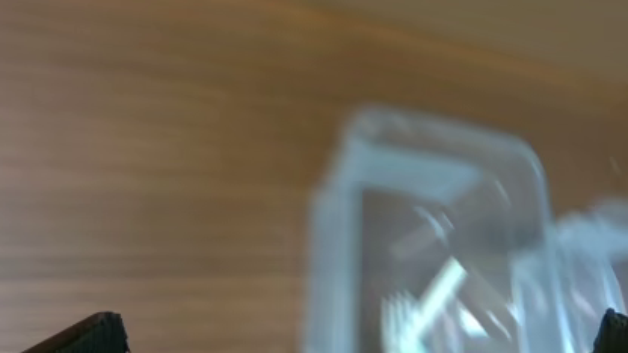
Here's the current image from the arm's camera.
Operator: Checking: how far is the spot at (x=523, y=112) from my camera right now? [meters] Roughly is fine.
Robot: 0.44 m
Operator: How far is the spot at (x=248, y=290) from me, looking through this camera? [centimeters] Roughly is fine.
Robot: 31 cm
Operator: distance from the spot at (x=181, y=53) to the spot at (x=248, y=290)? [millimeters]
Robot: 176 mm
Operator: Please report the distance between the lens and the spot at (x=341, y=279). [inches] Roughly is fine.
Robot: 13 in
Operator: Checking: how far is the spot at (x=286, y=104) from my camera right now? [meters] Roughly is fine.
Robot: 0.37 m
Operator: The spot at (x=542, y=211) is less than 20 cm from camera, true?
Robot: no
